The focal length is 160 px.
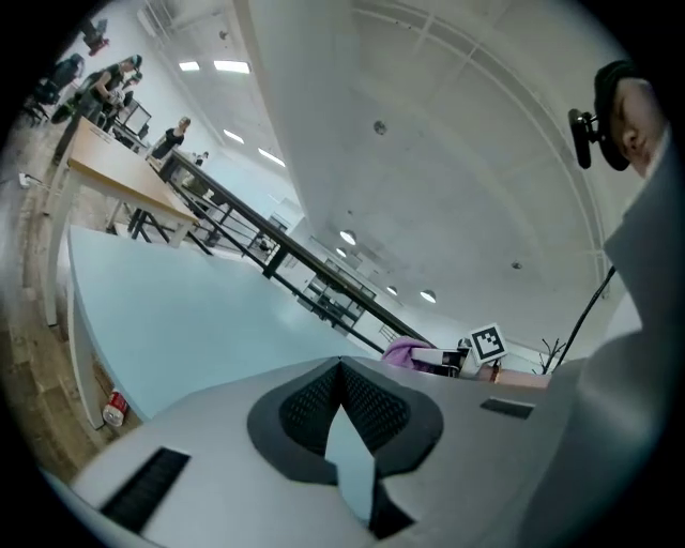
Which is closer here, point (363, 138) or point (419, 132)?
point (419, 132)

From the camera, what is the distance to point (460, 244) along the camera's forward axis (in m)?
3.25

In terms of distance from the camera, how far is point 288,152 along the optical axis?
2423 mm

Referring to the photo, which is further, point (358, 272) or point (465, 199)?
point (358, 272)

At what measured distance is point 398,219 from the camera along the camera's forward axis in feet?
12.69

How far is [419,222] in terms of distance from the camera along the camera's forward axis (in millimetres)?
3539

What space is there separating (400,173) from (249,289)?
10.923 feet

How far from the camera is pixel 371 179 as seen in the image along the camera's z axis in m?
3.25

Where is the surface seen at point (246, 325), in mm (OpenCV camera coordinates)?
(-237, 131, 358)

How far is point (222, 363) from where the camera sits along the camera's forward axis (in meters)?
0.21

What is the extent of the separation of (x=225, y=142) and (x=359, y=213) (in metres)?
5.43

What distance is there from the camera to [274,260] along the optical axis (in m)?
0.95

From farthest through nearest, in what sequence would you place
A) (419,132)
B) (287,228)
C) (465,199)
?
(287,228) → (465,199) → (419,132)

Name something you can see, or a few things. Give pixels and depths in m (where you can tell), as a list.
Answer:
- cloth [404,349]: 0.317 m
- red can [113,408]

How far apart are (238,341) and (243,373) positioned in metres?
0.08

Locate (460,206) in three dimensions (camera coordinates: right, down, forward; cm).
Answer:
(225.3, -128.6, 256.2)

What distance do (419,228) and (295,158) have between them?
3.15 m

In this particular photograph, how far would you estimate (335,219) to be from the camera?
5427 millimetres
